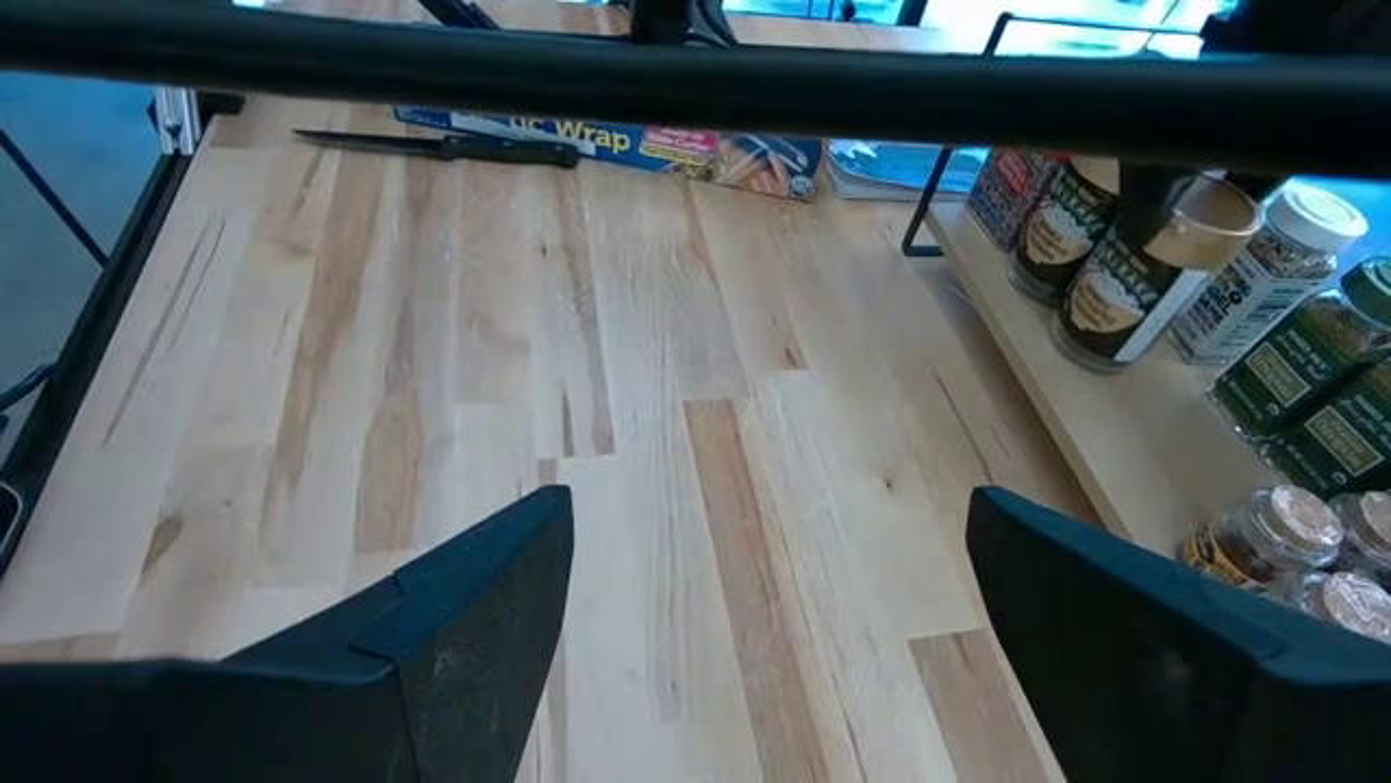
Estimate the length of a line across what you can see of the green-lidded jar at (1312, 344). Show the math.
True size: about 4.4 cm
Endpoints: (1290, 313), (1340, 384)
Apparent size = sqrt((1340 - 1290)^2 + (384 - 313)^2) = 87 px
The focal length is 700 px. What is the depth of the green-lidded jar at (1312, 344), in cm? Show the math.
Depth = focal length * true size / apparent size = 700 * 4.4 / 87 = 35.4 cm
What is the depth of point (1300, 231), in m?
0.381
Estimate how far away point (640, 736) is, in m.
0.306
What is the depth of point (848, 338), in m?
0.485
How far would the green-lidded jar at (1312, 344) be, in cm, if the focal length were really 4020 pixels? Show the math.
Depth = focal length * true size / apparent size = 4020 * 4.4 / 87 = 203.3 cm
